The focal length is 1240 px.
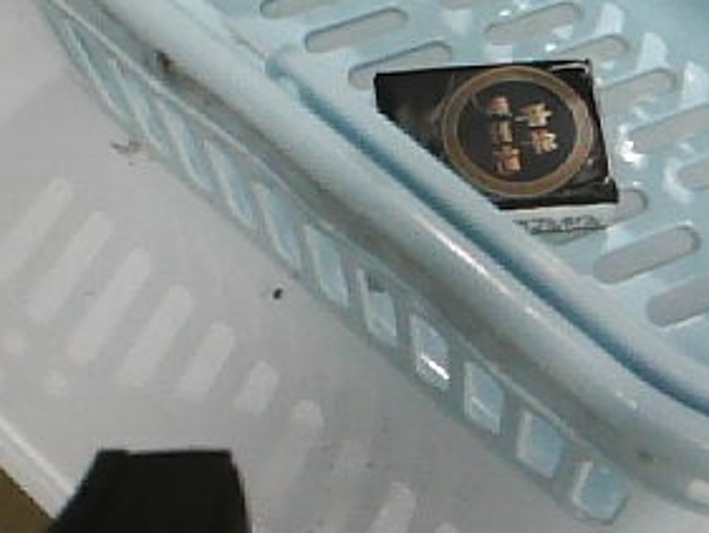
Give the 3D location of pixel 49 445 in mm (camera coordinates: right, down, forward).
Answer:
(-91, 54, 389)

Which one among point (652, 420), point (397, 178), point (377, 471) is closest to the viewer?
point (652, 420)

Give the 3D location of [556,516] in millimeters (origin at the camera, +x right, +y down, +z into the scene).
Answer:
(61, 75, 376)

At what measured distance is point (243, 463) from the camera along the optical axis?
386 millimetres

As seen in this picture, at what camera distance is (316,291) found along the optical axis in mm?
393

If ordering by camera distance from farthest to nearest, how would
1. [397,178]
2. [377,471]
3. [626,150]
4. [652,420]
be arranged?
1. [626,150]
2. [377,471]
3. [397,178]
4. [652,420]

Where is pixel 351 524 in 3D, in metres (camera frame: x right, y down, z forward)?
(0.000, 0.076, 0.376)

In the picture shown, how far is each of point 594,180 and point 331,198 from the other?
186mm

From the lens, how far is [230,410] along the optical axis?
1.287 feet

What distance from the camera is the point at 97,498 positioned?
4.19 inches

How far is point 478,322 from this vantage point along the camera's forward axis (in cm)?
20.6

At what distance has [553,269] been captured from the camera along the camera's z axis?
203 millimetres

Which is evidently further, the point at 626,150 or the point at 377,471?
the point at 626,150

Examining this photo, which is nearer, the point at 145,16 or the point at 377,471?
the point at 145,16

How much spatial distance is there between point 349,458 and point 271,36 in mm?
152

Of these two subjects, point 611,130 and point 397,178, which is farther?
point 611,130

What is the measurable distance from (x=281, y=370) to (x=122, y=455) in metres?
0.286

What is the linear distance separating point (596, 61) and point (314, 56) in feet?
0.329

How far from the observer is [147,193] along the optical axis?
1.392 ft

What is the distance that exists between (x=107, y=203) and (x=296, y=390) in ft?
0.302

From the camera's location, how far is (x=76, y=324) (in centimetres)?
40.5

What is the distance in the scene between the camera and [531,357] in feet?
0.658

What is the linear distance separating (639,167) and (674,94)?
1.34 inches
